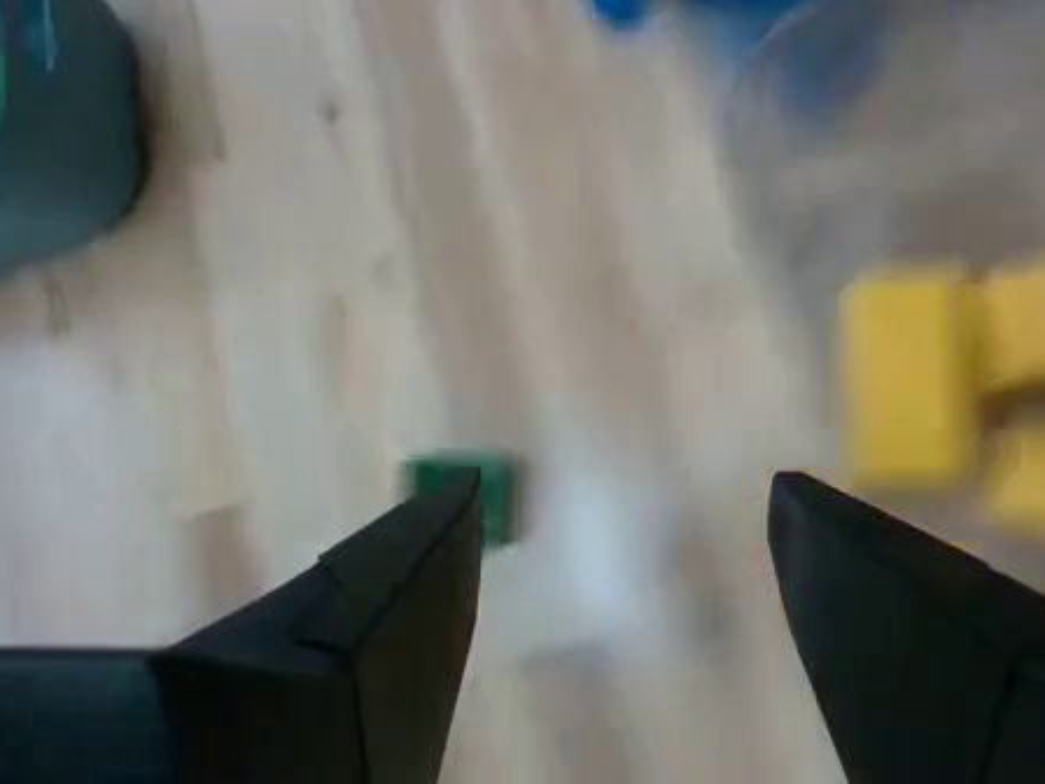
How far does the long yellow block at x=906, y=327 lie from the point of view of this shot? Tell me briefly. From the viewpoint of this photo, the long yellow block at x=906, y=327 is 22.4 cm away.
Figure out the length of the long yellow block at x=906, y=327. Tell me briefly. The estimated length of the long yellow block at x=906, y=327 is 6.7 cm.
